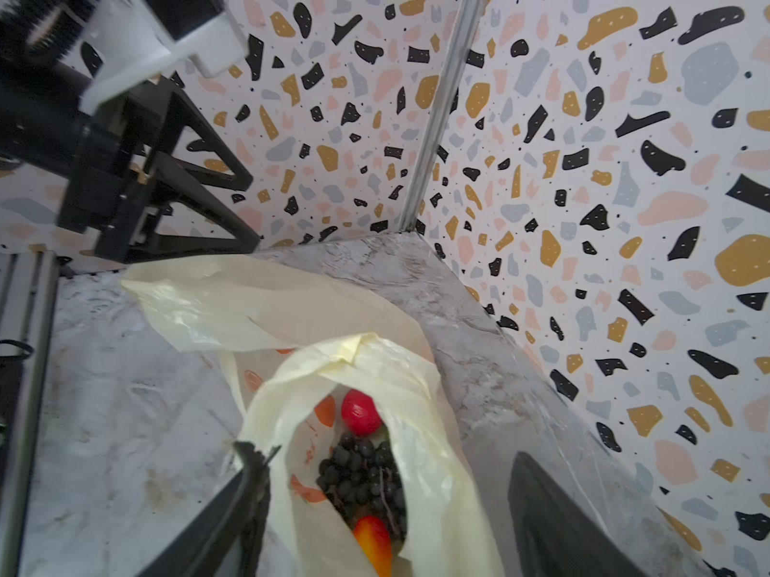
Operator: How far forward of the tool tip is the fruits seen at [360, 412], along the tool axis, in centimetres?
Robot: 25.0
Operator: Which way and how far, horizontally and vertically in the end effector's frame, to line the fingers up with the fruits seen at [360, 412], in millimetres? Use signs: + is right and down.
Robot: [-43, 242]
